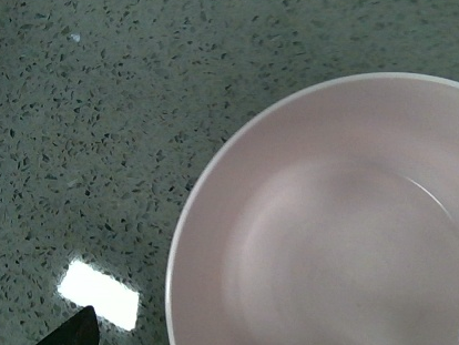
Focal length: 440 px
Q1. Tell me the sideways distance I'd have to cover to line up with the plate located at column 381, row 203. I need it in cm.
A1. right by 4.4

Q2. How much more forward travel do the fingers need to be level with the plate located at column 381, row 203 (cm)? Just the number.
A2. 6.4

